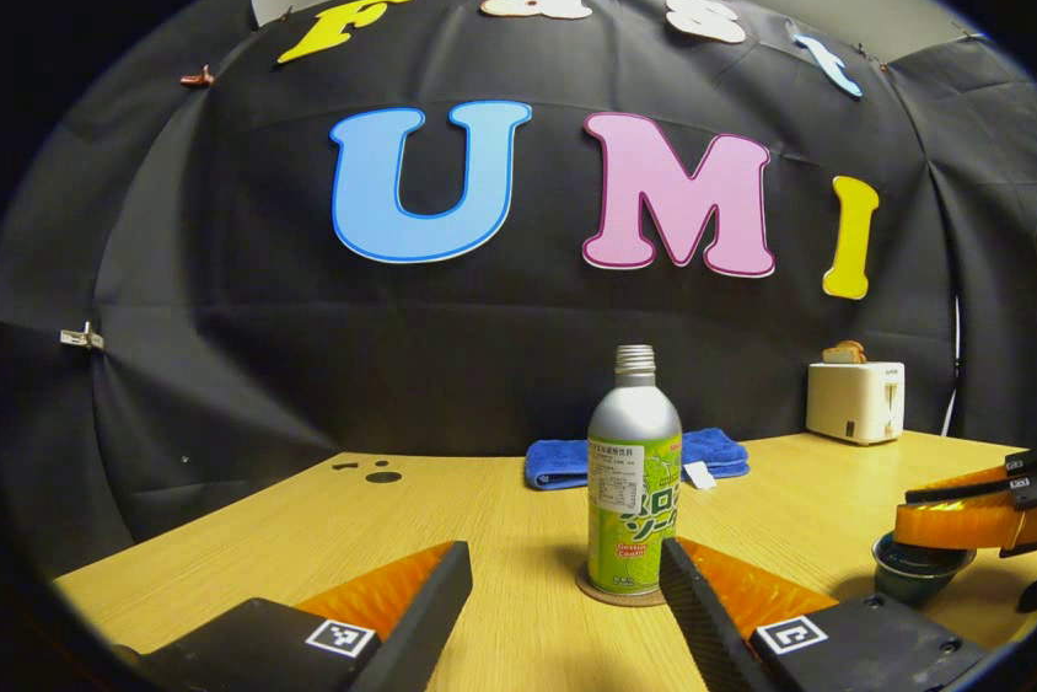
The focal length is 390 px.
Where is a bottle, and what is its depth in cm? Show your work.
Position in the image: (632, 433)
Opposite edges: (589, 470), (681, 470)
Apparent size = 681 - 589 = 92 px
Real size: about 5.9 cm
Distance = focal length * real size / apparent size = 390 * 5.9 / 92 = 25.0 cm
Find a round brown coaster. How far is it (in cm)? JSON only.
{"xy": [648, 599], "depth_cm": 22.5}
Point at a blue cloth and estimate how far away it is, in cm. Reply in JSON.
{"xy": [555, 457], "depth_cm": 54.3}
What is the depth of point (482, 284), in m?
0.553
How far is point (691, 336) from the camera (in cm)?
62.1
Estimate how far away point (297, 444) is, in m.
0.560
